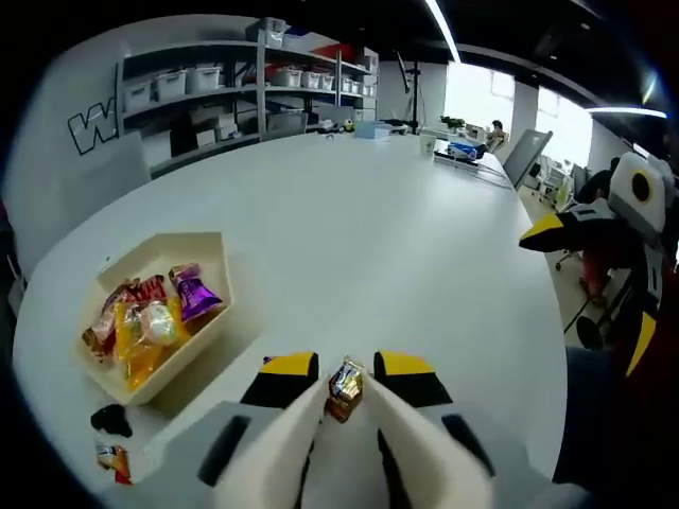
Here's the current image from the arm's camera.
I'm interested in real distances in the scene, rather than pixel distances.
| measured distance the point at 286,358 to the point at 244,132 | 300 cm. |
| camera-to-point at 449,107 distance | 393 cm. |
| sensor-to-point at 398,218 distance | 32 cm. |
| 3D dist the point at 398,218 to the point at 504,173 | 77 cm. |
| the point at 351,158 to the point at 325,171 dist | 17 cm. |
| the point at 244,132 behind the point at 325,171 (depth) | 180 cm. |
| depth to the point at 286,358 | 10 cm. |
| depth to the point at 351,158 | 64 cm. |
